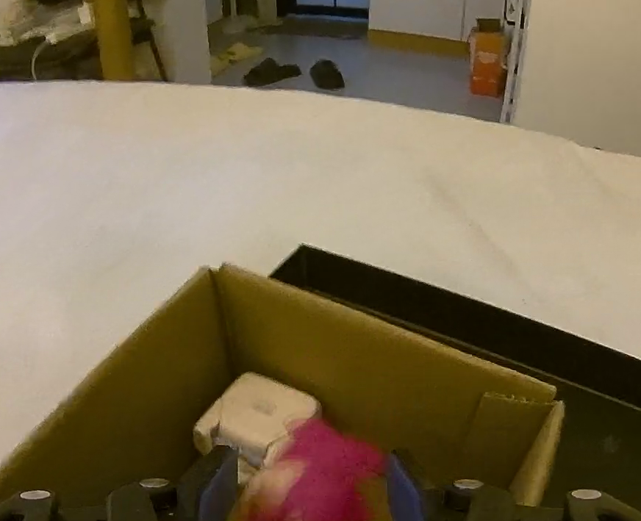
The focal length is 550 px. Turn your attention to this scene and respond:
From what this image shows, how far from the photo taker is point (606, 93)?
134.6cm

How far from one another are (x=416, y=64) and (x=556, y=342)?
2312mm

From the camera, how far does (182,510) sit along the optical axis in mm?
89

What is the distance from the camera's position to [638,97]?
1.310 metres

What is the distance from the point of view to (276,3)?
3.105 m

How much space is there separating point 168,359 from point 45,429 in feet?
0.210

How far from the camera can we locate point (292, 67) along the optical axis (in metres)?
2.213

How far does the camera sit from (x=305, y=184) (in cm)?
50.9

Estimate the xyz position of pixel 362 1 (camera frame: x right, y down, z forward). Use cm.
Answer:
(24.4, -153.0, 297.8)

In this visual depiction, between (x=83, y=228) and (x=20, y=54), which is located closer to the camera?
(x=83, y=228)

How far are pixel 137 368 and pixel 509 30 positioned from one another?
6.298 ft

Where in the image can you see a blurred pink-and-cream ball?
[307,515]

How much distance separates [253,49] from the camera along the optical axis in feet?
8.140

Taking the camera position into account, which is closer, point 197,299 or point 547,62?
point 197,299

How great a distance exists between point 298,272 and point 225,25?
9.672 ft

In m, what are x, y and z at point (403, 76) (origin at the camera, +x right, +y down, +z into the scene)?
(0.348, -0.789, 2.229)

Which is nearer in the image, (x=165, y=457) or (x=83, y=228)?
(x=165, y=457)

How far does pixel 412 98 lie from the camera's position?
79.01 inches
